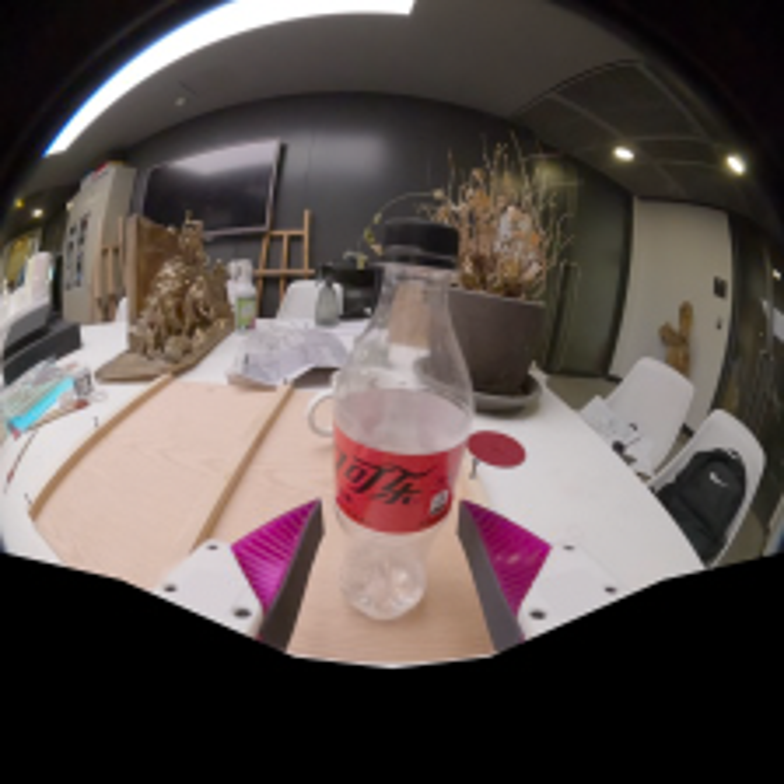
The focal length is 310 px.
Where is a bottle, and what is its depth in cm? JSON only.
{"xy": [404, 400], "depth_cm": 11.0}
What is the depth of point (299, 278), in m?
2.322
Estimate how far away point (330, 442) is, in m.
0.390
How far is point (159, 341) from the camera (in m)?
0.519
